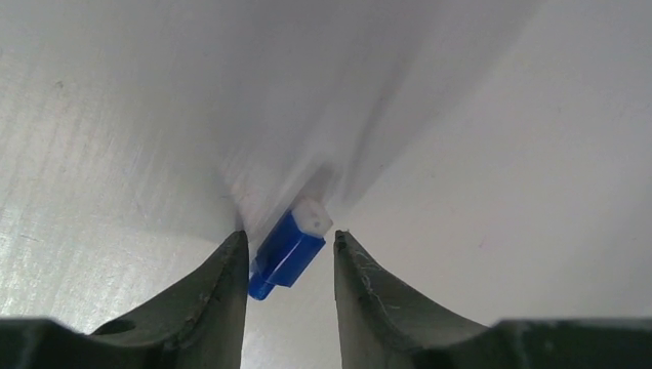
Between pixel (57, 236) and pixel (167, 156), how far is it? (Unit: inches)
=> About 1.6 in, straight-line.
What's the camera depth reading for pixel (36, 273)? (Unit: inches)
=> Looks like 5.1 in.
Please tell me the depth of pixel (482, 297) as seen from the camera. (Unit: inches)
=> Estimated at 8.8 in.
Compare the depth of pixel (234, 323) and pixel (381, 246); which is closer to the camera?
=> Pixel (234, 323), by the look of it.
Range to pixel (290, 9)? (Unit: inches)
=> Around 4.4 in.
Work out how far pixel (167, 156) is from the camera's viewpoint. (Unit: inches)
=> Roughly 4.8 in from the viewpoint.
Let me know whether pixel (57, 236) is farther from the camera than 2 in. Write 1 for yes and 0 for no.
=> 1
